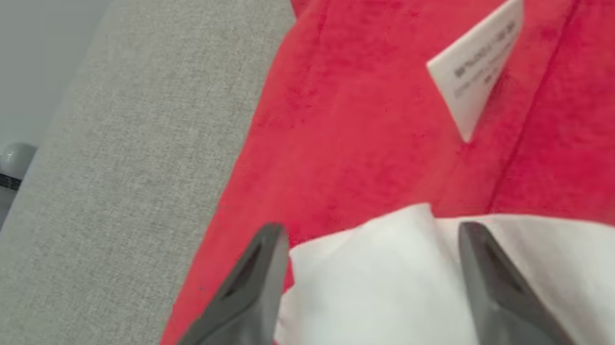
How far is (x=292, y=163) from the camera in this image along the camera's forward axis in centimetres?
15.0

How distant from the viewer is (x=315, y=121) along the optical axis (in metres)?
0.151

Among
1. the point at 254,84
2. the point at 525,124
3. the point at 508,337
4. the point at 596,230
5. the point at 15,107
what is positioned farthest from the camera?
the point at 15,107

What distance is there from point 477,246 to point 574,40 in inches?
2.87

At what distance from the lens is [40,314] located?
0.203 m

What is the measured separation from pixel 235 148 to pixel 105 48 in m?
0.134

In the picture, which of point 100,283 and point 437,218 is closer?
point 437,218

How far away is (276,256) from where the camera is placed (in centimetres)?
9.7

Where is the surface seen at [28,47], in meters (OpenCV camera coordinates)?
(-0.302, -0.137, 0.535)

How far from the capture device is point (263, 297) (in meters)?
0.086

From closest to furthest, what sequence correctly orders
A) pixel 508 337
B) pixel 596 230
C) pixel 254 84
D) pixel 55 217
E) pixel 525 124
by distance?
pixel 508 337
pixel 596 230
pixel 525 124
pixel 254 84
pixel 55 217

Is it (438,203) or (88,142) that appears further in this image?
(88,142)

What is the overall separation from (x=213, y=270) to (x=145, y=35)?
0.149 meters

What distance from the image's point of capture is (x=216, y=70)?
20.1 centimetres

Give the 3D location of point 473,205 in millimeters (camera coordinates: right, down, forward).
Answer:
(46, 9, 114)

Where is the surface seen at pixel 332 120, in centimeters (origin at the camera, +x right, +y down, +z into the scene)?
(0.9, -1.7, 14.8)

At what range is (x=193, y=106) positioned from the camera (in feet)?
0.655

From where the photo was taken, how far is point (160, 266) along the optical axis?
17.5 cm

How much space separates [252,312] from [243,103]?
0.116m

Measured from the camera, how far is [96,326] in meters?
0.182

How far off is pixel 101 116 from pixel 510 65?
0.650 ft

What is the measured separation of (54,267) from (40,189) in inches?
1.98

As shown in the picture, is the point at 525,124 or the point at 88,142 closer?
the point at 525,124
